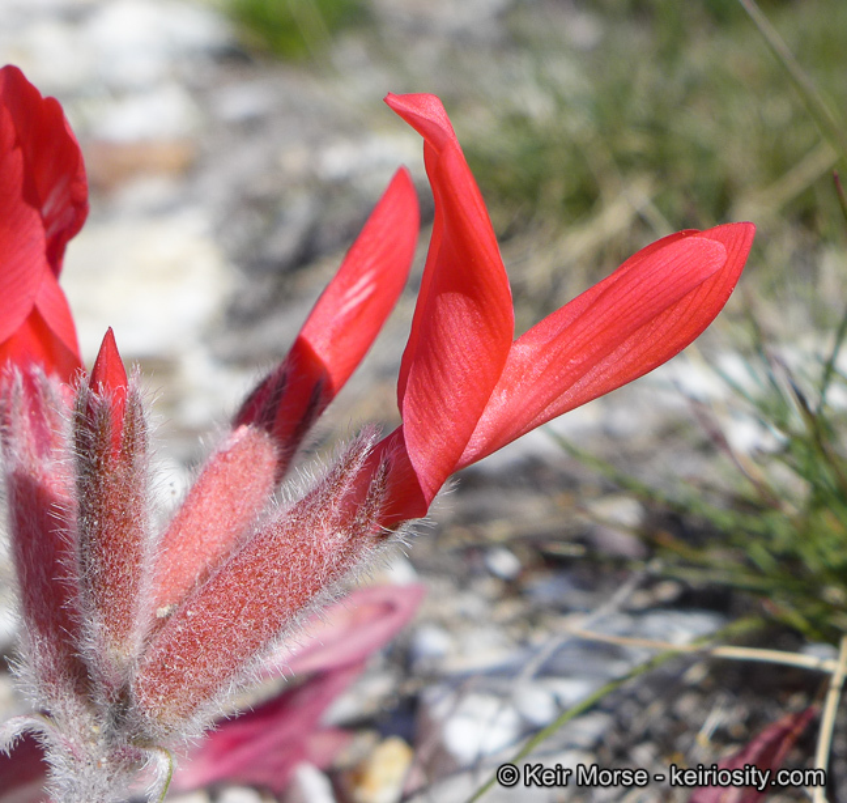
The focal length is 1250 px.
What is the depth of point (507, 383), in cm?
6.3
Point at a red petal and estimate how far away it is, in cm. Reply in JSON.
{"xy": [452, 307], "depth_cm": 6.0}
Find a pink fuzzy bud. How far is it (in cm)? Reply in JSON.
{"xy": [113, 513], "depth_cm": 6.4}
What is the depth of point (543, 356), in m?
0.063
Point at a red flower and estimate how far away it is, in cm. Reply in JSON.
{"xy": [553, 353], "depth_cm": 6.2}
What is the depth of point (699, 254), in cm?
6.1
